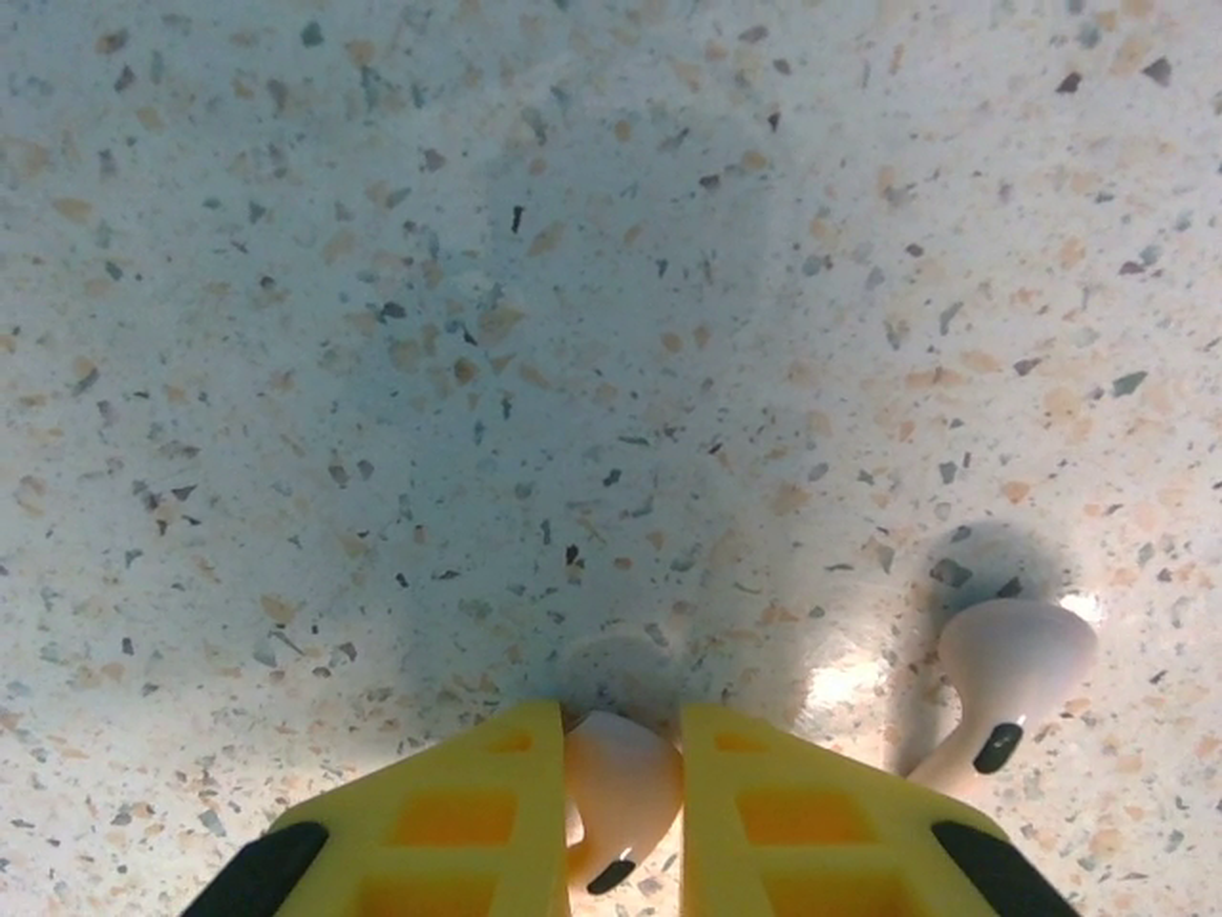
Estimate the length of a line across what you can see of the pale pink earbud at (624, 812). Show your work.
True span ~ 1.8 cm
Opposite edges: (624, 717), (624, 877)
Span in the image = 877 - 717 = 160 px
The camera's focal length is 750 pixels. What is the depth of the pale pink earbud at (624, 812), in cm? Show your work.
Distance = focal length * true span / span in the image = 750 * 1.8 / 160 = 8.4 cm
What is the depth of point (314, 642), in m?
0.09
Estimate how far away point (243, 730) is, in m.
0.10
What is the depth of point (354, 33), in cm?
7.2
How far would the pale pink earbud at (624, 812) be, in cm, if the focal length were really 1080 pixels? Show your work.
Distance = focal length * true span / span in the image = 1080 * 1.8 / 160 = 12.2 cm
